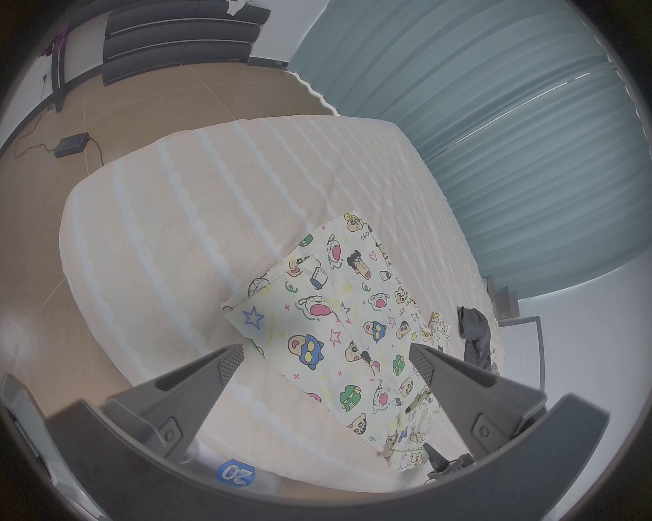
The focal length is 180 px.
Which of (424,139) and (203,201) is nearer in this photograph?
(203,201)

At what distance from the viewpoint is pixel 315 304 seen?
0.836 feet

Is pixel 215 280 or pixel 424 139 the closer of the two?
pixel 215 280

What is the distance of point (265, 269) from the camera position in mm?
240

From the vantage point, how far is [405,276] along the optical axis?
43.9 cm

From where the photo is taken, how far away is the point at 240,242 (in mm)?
229

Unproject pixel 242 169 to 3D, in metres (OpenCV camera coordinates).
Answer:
(-0.141, -0.155, 0.261)

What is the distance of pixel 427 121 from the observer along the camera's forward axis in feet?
3.290

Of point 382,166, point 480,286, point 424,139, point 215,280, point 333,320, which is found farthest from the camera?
point 424,139

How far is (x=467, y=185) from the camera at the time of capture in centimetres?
109.4

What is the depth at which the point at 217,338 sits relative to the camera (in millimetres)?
176

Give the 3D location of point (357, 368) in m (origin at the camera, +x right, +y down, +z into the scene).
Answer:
(0.053, 0.179, 0.263)

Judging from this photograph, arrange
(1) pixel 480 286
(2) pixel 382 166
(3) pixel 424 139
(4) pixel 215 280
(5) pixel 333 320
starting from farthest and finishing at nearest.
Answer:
(3) pixel 424 139, (1) pixel 480 286, (2) pixel 382 166, (5) pixel 333 320, (4) pixel 215 280

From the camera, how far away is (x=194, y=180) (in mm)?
209

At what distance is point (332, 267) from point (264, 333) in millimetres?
158

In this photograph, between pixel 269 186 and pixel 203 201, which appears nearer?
pixel 203 201

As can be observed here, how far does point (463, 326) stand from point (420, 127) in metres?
1.409

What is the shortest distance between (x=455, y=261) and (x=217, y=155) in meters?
1.002

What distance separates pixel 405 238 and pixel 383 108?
1.387 m

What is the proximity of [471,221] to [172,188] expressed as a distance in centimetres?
180.8

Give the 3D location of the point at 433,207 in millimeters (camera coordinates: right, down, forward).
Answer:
(537, -263, 770)

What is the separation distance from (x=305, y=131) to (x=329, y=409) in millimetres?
584

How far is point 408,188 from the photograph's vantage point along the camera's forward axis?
2.069 feet
